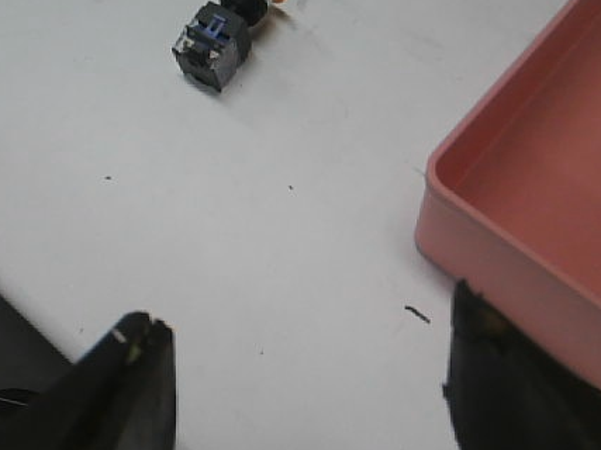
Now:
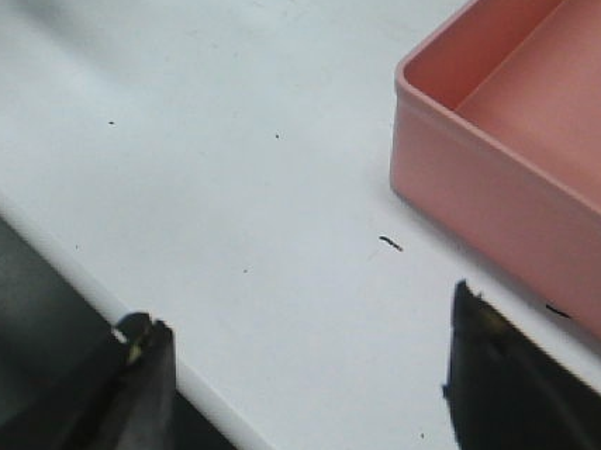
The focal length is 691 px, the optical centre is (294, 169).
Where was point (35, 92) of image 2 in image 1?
[22, 143]
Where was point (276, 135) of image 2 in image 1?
[290, 186]
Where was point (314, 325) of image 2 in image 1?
[338, 418]
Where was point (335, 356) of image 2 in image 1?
out of view
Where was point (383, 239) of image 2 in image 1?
[409, 309]
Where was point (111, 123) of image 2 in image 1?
[108, 178]
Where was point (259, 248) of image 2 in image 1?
[276, 327]
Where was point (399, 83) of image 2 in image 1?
[429, 179]
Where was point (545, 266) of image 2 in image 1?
[589, 362]
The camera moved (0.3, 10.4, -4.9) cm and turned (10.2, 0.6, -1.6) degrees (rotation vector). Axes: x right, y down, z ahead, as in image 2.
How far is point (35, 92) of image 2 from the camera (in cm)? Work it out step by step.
Same point in image 1: (22, 143)
Lens distortion: small
With the camera's turn undone = (22, 143) rotated by (-10.2, -0.6, 1.6) degrees = (10, 259)
Shift in y = 259 − 92 = 167 px
Pixels from centre = 259 − 169 = 90 px
Depth = (focal length × move down − pixels from centre × move ahead) / shift = (691 × 10.4 − 90 × (-4.9)) / 167 = (7186.4 − (-441)) / 167 = 7627.4 / 167 = 45.7 cm
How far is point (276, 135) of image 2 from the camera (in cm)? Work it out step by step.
Same point in image 1: (290, 186)
Lens distortion: small
With the camera's turn undone = (290, 186) rotated by (-10.2, -0.6, 1.6) degrees = (280, 311)
Shift in y = 311 − 135 = 176 px
Pixels from centre = 311 − 169 = 142 px
Depth = (focal length × move down − pixels from centre × move ahead) / shift = (691 × 10.4 − 142 × (-4.9)) / 176 = (7186.4 − (-695.8)) / 176 = 7882.2 / 176 = 44.8 cm
